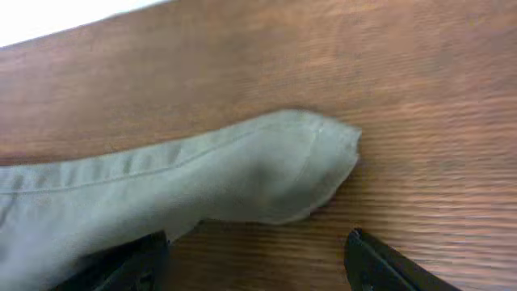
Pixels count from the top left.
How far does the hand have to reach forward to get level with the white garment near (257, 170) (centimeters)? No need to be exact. 3 centimeters
